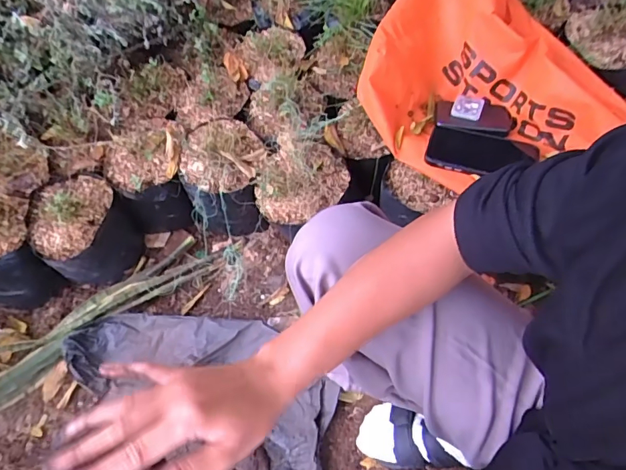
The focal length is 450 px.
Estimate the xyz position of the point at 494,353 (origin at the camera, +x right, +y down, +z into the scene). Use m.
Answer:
(0.178, 0.116, 0.445)

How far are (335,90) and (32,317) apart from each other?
68.1cm

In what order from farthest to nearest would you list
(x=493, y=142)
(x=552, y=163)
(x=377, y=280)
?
(x=493, y=142)
(x=377, y=280)
(x=552, y=163)

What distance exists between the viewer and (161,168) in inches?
31.00

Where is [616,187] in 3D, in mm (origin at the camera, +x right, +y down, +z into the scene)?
(172, -27, 257)

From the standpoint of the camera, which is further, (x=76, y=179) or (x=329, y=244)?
(x=76, y=179)

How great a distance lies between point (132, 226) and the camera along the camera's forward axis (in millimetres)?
853

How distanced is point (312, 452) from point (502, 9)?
706 millimetres

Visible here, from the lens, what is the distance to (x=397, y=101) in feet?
2.24

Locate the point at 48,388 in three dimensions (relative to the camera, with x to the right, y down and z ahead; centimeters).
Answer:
(-44.8, 26.0, 76.9)

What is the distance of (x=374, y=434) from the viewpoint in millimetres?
652

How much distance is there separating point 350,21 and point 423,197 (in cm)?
39.8

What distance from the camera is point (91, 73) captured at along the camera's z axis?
824 millimetres

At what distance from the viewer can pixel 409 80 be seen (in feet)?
2.26

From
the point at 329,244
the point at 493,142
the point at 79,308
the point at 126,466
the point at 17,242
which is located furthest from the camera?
the point at 79,308

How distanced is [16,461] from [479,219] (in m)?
0.80

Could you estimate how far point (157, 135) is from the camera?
2.539 feet

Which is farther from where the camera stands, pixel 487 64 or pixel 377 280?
pixel 487 64

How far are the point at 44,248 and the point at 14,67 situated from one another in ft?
1.18

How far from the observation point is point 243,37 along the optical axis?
878 millimetres

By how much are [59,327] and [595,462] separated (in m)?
0.81

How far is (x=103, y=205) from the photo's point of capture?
0.77 metres

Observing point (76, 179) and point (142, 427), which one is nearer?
point (142, 427)
